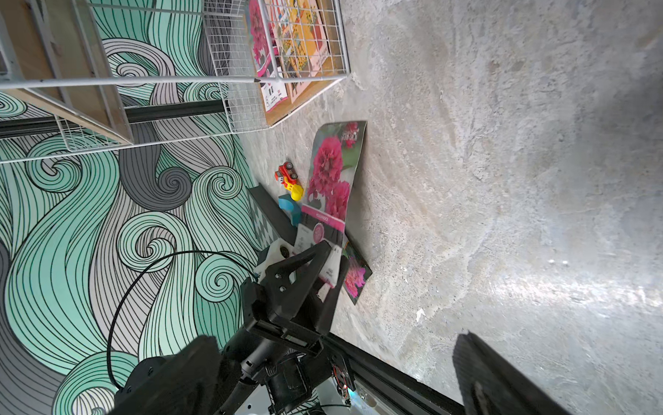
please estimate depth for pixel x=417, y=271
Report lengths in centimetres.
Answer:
Approx. 25.5 centimetres.
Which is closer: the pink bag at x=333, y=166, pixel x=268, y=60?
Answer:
The pink bag at x=333, y=166.
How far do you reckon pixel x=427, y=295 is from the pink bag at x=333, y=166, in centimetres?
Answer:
Approx. 17.0 centimetres.
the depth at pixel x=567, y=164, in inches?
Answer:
Approx. 5.2 inches.
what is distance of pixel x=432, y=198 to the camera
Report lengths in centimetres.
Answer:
Approx. 21.4 centimetres.
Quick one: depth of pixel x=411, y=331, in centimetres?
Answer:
Approx. 29.2 centimetres.
